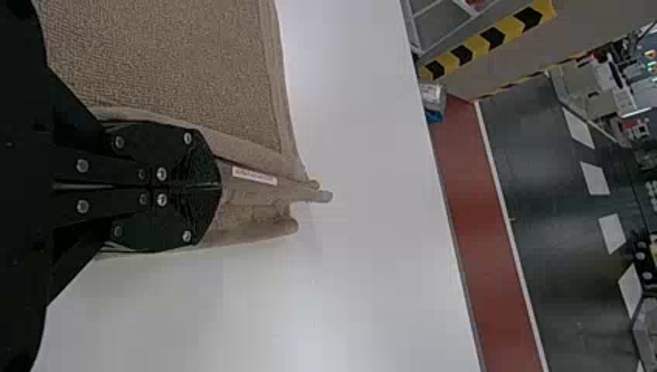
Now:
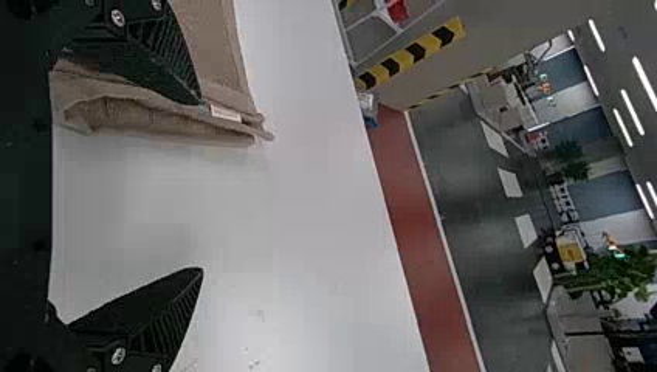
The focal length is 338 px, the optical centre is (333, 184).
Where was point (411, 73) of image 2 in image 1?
[485, 61]
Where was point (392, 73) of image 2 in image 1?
[463, 62]
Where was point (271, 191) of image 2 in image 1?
[318, 267]
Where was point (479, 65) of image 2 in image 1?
[570, 50]
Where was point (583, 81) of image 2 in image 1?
out of view
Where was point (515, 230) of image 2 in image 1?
[598, 232]
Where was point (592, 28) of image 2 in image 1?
out of view
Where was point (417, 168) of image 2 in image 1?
[486, 163]
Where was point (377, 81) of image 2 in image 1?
[445, 71]
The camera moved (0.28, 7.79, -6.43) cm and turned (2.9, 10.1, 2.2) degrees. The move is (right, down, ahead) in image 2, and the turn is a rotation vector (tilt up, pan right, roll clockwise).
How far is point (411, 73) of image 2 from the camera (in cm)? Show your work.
Same point in image 1: (485, 61)
Lens distortion: small
Without the rotation = (485, 61) rotated by (-2.9, -10.1, -2.2) degrees = (412, 82)
Parallax in y = 82 - 73 = 9 px, too small to triangulate
Estimated depth: about 238.6 cm
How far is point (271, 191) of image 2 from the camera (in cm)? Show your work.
Same point in image 1: (318, 267)
Lens distortion: small
Without the rotation = (318, 267) rotated by (-2.9, -10.1, -2.2) degrees = (260, 289)
Parallax in y = 289 - 191 = 98 px
Pixels from centre = 289 - 184 = 105 px
Depth = (focal length * move down - pixels from centre * move ahead) / parallax = (338 * 7.79 - 105 * (-6.43)) / 98 = (2633.02 - (-675.15)) / 98 = 3308.17 / 98 = 33.8 cm
